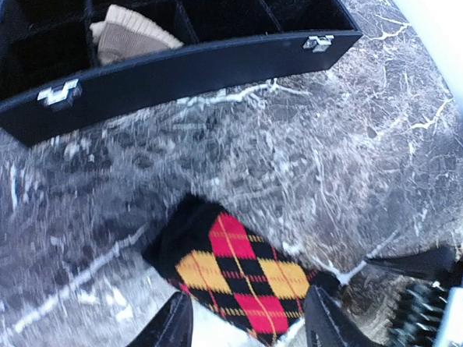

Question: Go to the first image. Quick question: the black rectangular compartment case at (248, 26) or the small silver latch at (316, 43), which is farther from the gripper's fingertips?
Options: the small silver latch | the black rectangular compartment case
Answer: the black rectangular compartment case

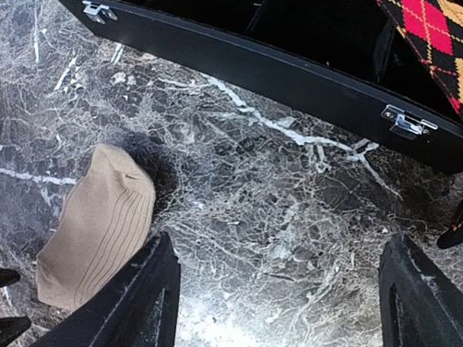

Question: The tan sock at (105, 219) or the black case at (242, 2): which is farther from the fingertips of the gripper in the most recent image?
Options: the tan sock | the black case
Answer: the black case

